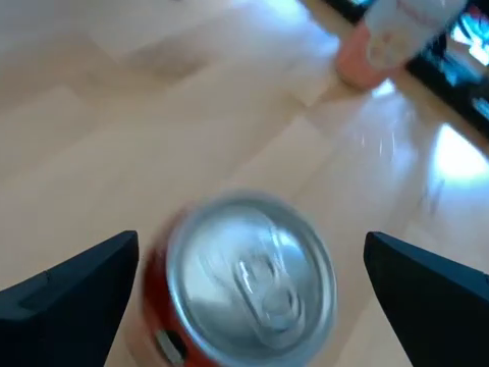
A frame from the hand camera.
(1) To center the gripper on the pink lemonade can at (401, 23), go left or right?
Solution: Right.
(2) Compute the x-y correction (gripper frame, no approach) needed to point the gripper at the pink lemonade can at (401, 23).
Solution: Right 16 cm, up 9 cm.
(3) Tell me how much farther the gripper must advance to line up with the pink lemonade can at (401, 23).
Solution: 24 cm.
